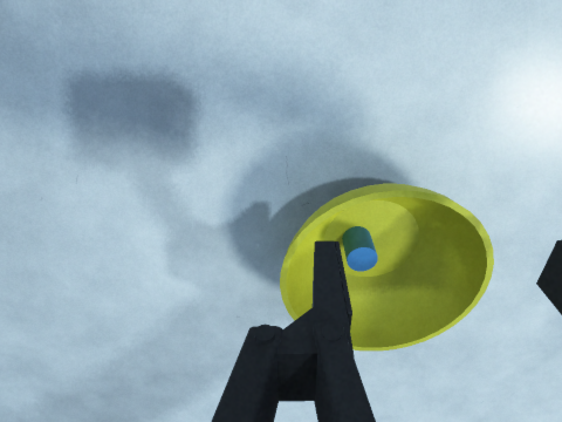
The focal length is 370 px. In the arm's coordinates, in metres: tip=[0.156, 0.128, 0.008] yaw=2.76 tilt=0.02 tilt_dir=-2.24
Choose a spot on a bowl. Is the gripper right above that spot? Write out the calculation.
Bowl: pixel (409, 270)
Going straight down, the gripper lands at: (400, 190)
Offset right in the image ≈ 0.018 m
Offset up in the image ≈ -0.059 m
Image right, in the arm's axes = (cos(yaw), sin(yaw)) = (cos(2.76), sin(2.76)) = (-0.928, 0.372)
Image up, in the arm's axes = (-sin(yaw), cos(yaw)) = (-0.372, -0.928)
Move = offset right × image right + offset up × image up = 0.018 × (-0.928, 0.372) + (-0.059) × (-0.372, -0.928) = (0.005, 0.061) m
New position = tip + move = (0.156, 0.128) + (0.005, 0.061) = (0.161, 0.189) m
Length of the move = √(0.005² + 0.061²) = 0.061 m
Lined up (within 0.02 m)? 0.061 ≥ 0.02, so no
